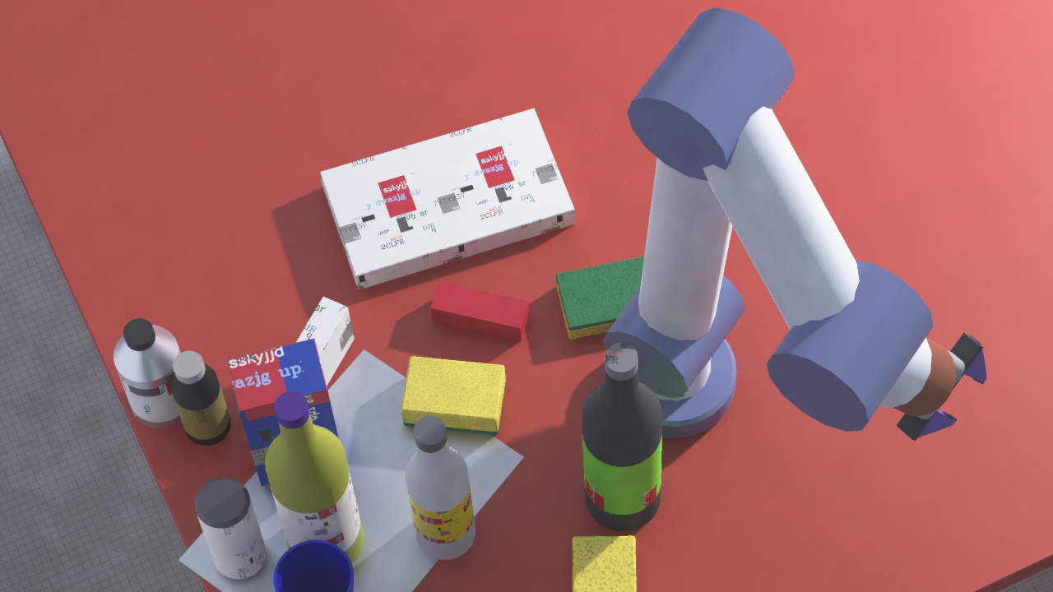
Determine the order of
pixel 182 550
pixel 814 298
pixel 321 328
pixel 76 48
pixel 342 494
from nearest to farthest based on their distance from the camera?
pixel 814 298 < pixel 342 494 < pixel 321 328 < pixel 76 48 < pixel 182 550

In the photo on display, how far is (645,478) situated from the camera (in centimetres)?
249.1

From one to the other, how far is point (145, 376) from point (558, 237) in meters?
0.47

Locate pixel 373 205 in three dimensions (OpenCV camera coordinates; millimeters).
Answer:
(-163, -96, 2743)

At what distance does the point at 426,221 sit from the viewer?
2732 millimetres

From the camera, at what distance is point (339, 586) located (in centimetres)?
253.7

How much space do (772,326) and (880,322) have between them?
568 millimetres

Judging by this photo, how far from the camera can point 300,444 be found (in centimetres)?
236.3

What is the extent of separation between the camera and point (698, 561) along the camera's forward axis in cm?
256.4

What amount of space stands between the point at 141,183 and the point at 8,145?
15.9 cm

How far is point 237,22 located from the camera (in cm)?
290.4

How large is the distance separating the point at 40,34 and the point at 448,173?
513 mm

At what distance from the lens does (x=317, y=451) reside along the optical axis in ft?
7.82

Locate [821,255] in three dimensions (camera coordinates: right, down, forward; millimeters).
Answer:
(243, -34, 2128)

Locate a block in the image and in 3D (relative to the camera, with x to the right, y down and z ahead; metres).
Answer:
(480, 311), at (-0.048, 0.016, 2.680)

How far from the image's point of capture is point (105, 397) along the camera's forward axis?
3626mm

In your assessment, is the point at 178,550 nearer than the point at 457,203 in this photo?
No

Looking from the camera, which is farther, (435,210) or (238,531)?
(435,210)
